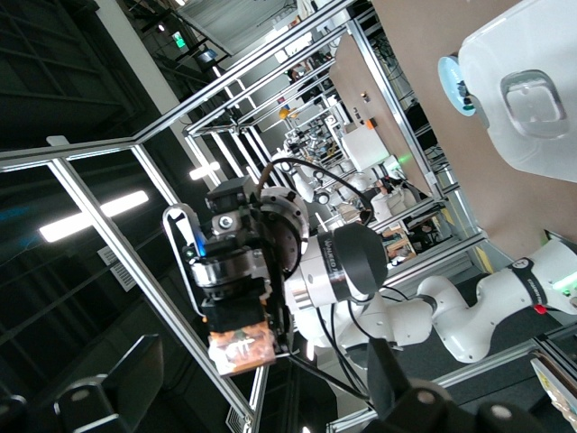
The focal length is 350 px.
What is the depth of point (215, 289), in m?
0.172
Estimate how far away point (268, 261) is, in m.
0.246
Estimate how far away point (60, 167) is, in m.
1.006
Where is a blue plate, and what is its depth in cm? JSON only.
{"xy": [449, 71], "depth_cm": 97.0}
